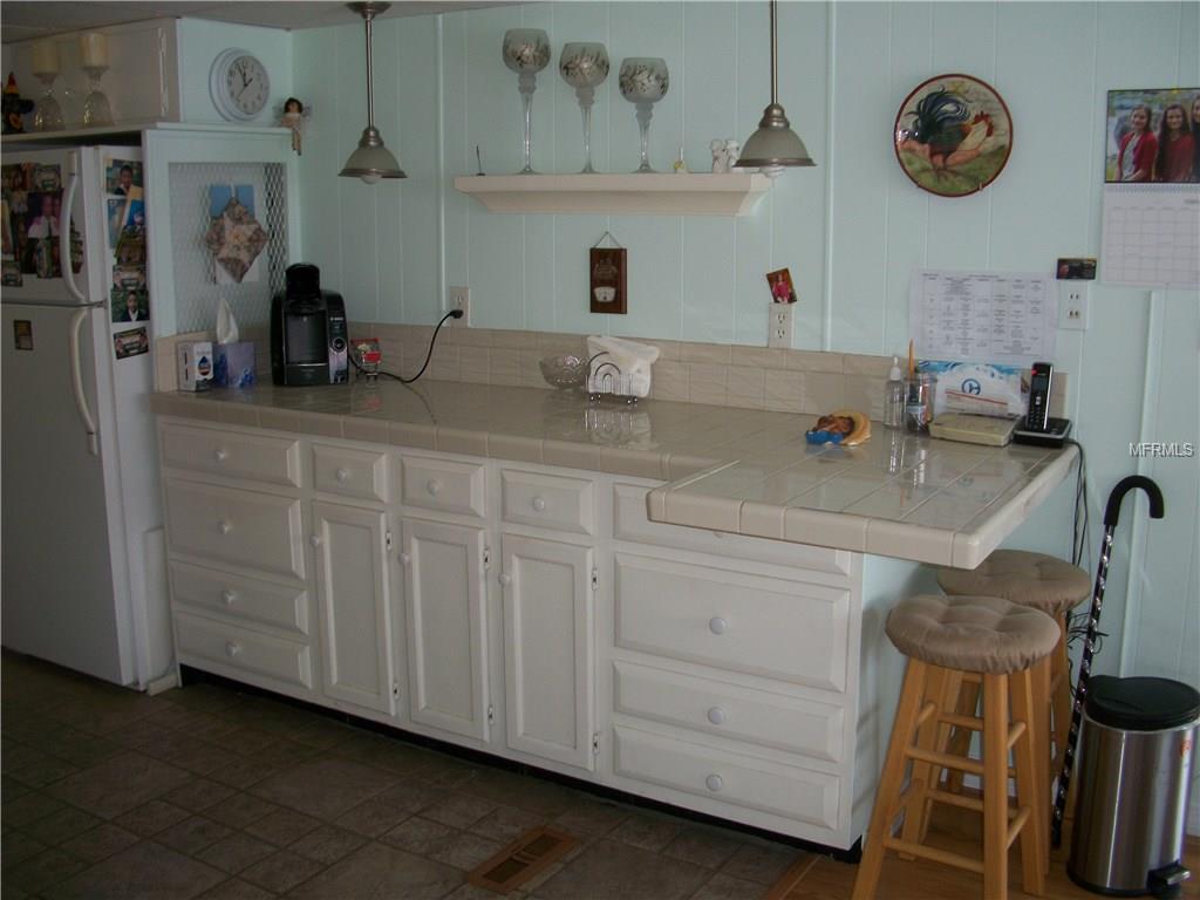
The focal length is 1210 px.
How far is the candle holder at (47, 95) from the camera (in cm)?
392.6
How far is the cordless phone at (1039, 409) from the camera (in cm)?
277.8
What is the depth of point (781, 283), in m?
3.18
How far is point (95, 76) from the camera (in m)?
3.71
